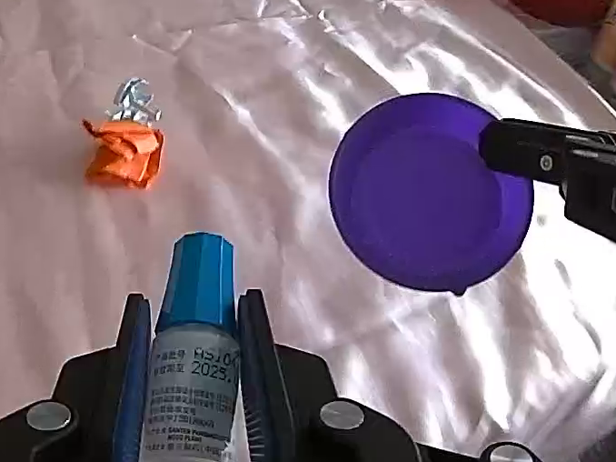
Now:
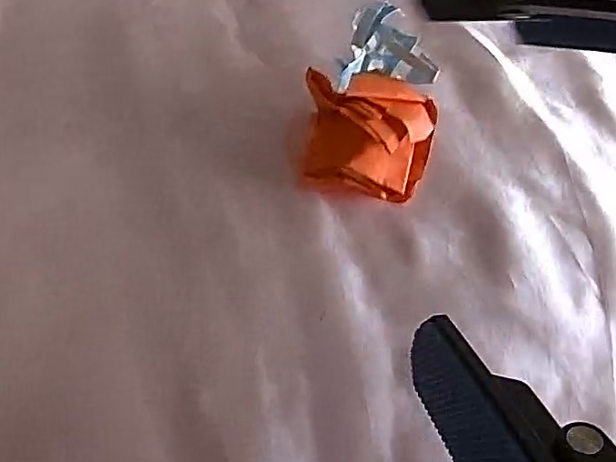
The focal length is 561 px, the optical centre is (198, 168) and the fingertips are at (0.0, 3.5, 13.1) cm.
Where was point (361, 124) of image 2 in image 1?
[109, 145]
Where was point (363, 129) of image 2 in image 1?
[111, 148]
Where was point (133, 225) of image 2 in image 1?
out of view
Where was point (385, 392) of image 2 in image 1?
[123, 280]
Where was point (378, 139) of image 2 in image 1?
[119, 153]
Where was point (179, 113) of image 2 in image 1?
[21, 152]
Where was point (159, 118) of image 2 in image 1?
[11, 155]
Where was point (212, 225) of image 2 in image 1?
[36, 206]
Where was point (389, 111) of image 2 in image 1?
[125, 137]
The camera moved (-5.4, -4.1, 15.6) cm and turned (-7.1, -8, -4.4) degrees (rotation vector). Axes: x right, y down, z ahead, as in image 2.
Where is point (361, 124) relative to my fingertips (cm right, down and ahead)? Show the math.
Same point in image 1: (109, 145)
Lens distortion: small
Corrected for the turn = (109, 145) rotated by (7.1, 8, 4.4) degrees = (192, 72)
Disparity in x = 192 − 361 = -169 px
Pixels from centre = 192 − 198 = -6 px
Depth = (focal length × move right − pixels from centre × move ahead) ÷ disparity = (561 × (-5.4) − (-6) × 15.6) ÷ (-169) = (-3029.4 − (-93.6)) ÷ (-169) = -2935.8 ÷ (-169) = 17.4 cm
Right of the camera = (x − centre x) × depth ÷ focal length = (361 − 198) × 17.4 ÷ 561 = 5.1 cm
Down from the camera = (y − centre y) × depth ÷ focal length = (124 − 168) × 17.4 ÷ 561 = -1.4 cm
From the fingertips = (right, down, depth) − fingertips = (5.1, -1.4, 17.4) − (0.0, 3.5, 13.1) = (5.1, -4.9, 4.3) cm
Is that point where the fingertips would close? no
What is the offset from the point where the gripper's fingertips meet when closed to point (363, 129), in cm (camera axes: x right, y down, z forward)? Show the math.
Same point in image 1: (111, 148)
Lens distortion: small
Corrected for the turn = (111, 148) rotated by (7.1, 8, 4.4) degrees = (194, 75)
Disparity in x = 194 − 363 = -169 px
Pixels from centre = 194 − 198 = -4 px
Depth = (focal length × move right − pixels from centre × move ahead) ÷ disparity = (561 × (-5.4) − (-4) × 15.6) ÷ (-169) = (-3029.4 − (-62.4)) ÷ (-169) = -2967 ÷ (-169) = 17.6 cm
Right of the camera ≈ 5.4 cm
Down from the camera ≈ -1.3 cm
From the fingertips = (right, down, depth) − fingertips = (5.4, -1.3, 17.6) − (0.0, 3.5, 13.1) = (5.4, -4.8, 4.5) cm
Is that point where the fingertips would close? no
